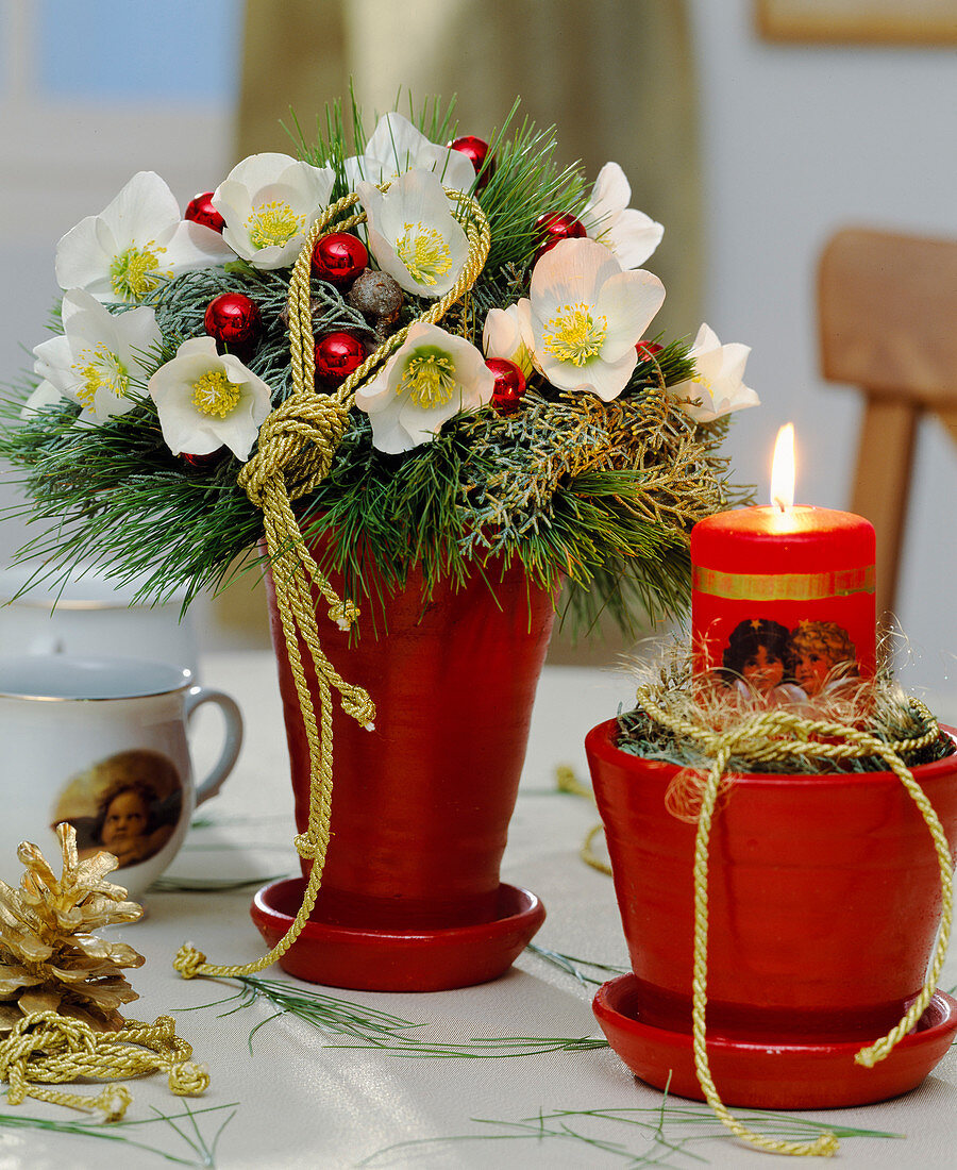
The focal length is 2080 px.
Prompt: How far is the small pot saucer at [398, 946] located from the red flower pot at [422, 779]?
Response: 0.071 metres

Prompt: How far is the pine needle sprig at [380, 1025] located from the red pillar candle at [783, 597]?
Response: 0.240 metres

Prompt: will need to grip the red pillar candle at [783, 597], how wide is it
Response: 0.078 metres

Prompt: Estimate the camera's range to the small pot saucer at [398, 946].
Response: 0.875 metres

Prompt: Which is bigger, really: the pine needle sprig at [380, 1025] or the gold cord knot at [295, 446]?
Response: the pine needle sprig

